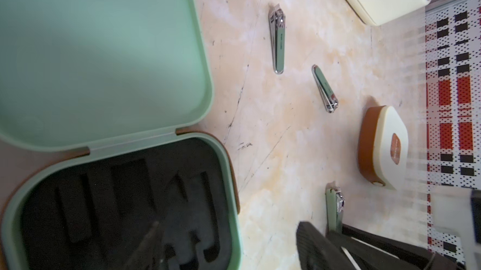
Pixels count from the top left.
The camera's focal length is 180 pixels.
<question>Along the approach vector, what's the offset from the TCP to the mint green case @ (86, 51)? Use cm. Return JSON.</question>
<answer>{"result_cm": 4.5}</answer>
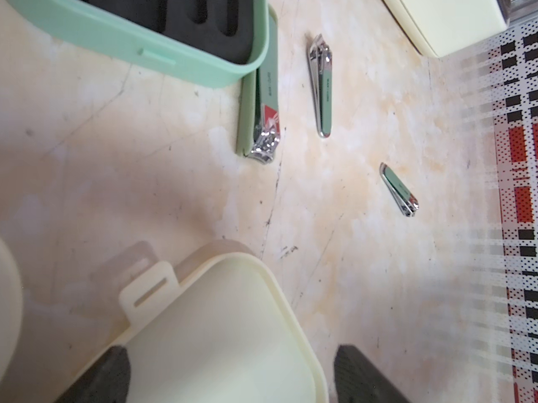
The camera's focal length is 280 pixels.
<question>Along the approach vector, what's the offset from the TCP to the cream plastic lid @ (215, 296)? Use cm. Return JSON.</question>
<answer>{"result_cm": 2.7}</answer>
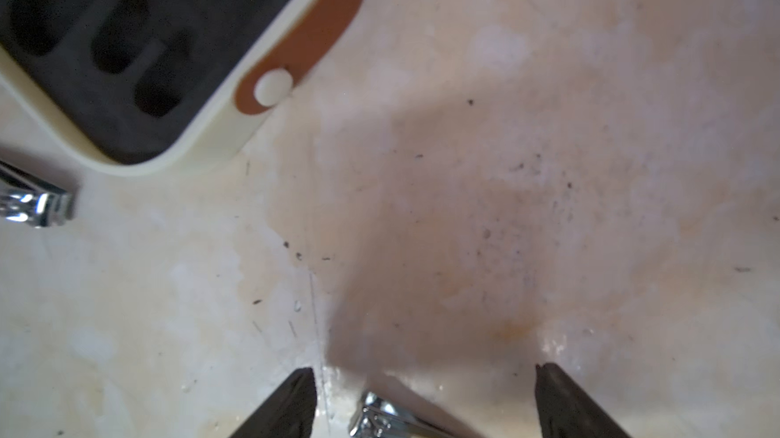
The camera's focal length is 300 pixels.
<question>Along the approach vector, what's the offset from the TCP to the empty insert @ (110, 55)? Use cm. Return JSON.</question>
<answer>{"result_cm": 3.3}</answer>
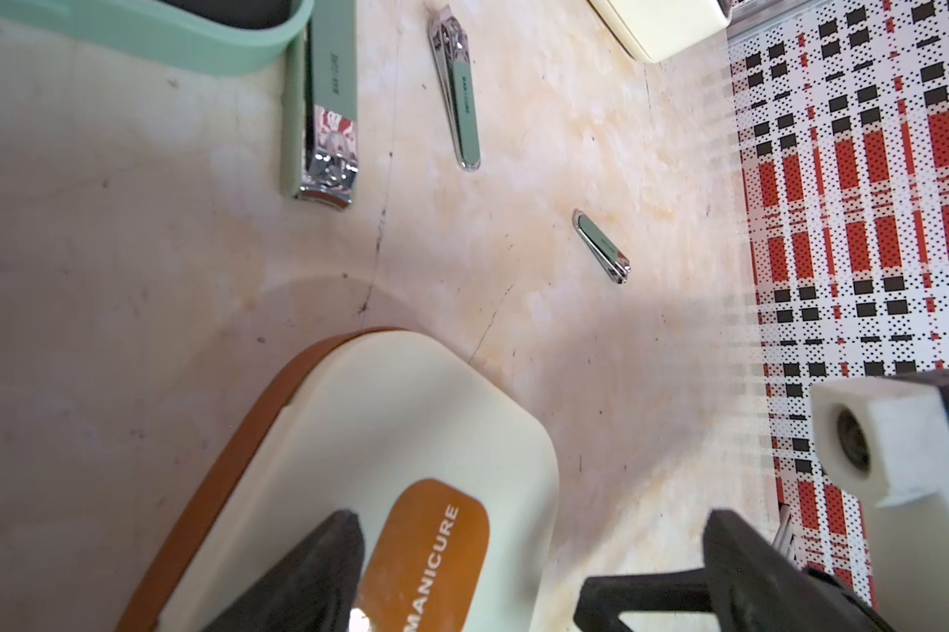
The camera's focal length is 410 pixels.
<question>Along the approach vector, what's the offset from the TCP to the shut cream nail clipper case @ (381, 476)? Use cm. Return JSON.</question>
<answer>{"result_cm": 1.7}</answer>
